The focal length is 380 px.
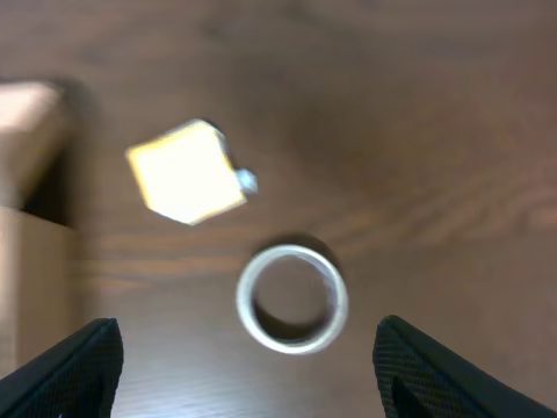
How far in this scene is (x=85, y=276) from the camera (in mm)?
335

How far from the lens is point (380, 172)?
14.99 inches

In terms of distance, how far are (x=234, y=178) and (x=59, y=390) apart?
294mm

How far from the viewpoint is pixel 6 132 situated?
341 mm

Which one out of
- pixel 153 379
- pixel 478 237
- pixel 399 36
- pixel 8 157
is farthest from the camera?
pixel 399 36

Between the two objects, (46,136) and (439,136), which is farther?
(439,136)

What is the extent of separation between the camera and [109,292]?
0.34 metres

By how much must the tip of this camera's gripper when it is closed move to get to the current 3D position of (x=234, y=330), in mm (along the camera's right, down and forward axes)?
(-31, 75, 244)

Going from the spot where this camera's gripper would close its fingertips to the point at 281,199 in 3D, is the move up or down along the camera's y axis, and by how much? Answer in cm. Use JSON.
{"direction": "up", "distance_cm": 4.4}

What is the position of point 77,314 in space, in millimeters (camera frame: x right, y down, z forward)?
(-184, 96, 328)

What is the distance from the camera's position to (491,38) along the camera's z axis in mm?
422

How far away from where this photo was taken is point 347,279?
0.36 m

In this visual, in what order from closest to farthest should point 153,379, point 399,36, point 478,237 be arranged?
point 153,379 < point 478,237 < point 399,36

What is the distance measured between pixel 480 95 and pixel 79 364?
0.44m

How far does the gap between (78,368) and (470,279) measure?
0.37 meters

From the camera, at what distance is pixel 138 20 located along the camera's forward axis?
0.39m

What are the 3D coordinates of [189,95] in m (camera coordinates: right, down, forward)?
(-0.091, -0.116, 0.379)

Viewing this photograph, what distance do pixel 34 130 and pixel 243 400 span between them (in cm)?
29.6

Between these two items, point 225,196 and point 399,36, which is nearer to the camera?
point 225,196

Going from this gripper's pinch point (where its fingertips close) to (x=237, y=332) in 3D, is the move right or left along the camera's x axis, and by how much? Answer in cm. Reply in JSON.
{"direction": "left", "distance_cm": 2.9}

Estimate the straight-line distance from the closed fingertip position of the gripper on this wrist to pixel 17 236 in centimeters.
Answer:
24.9

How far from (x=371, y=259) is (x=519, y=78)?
25.3 cm

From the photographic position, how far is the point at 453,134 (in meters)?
0.40

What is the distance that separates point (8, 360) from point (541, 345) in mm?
442

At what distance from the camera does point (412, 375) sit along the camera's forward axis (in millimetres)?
77

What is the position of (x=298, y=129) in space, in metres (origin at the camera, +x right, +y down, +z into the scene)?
(0.020, -0.080, 0.382)

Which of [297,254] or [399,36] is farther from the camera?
[399,36]
